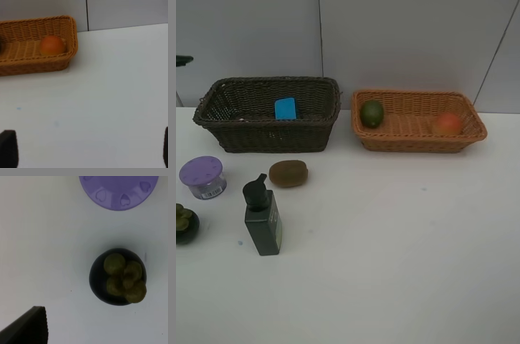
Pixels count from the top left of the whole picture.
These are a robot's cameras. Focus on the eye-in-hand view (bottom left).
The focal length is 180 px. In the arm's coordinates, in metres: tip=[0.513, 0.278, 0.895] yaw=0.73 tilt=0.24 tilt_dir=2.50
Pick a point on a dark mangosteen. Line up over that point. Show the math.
Dark mangosteen: pixel (117, 276)
Spot straight below the gripper: (115, 275)
Error right in the picture ≈ 0.002 m
Error up in the picture ≈ -0.001 m
Picture right, in the arm's axes = (cos(yaw), sin(yaw)) = (cos(0.73), sin(0.73)) = (0.745, 0.667)
Picture up, in the arm's axes = (-sin(yaw), cos(yaw)) = (-0.667, 0.745)
Move = error right · picture right + error up · picture up = 0.002 · (0.745, 0.667) + (-0.001) · (-0.667, 0.745) = (0.002, 0.001) m
Goal = tip + move = (0.513, 0.278) + (0.002, 0.001) = (0.515, 0.279) m
Length of the move = √(0.002² + 0.001²) = 0.002 m
Lined up before the move (within 0.02 m)? 0.002 < 0.02, so yes
